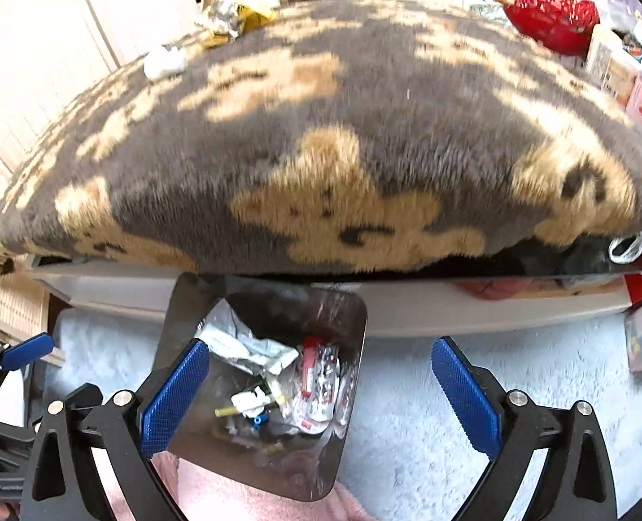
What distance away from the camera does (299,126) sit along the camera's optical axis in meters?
0.11

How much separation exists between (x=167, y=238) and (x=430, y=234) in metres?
0.16

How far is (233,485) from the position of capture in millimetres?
217

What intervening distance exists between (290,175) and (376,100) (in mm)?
58

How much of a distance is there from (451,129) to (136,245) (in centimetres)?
20.8

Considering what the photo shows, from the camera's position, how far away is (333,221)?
13.8 cm

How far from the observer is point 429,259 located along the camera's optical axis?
16.7 cm

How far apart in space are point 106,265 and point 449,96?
0.43m

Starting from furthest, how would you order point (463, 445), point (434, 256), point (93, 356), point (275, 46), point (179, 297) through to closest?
point (93, 356)
point (463, 445)
point (179, 297)
point (275, 46)
point (434, 256)

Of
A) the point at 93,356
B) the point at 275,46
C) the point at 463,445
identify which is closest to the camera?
the point at 275,46

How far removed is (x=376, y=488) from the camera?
1.060ft

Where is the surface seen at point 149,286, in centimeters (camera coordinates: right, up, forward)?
(-22.8, -3.4, 31.5)

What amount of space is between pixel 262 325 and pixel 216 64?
0.33 metres

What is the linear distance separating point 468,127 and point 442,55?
10.3cm

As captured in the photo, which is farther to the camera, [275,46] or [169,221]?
[275,46]

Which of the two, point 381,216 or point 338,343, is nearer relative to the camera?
point 381,216

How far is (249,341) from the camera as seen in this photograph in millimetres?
319

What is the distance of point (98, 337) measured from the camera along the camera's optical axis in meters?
0.51

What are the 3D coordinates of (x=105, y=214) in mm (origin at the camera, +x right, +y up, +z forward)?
(-138, 30, 136)

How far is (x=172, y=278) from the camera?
287 mm

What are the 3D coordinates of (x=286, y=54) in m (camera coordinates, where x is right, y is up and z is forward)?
(-0.027, 0.162, 0.172)

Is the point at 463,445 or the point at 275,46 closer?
the point at 275,46

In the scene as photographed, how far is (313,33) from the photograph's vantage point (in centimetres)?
20.4
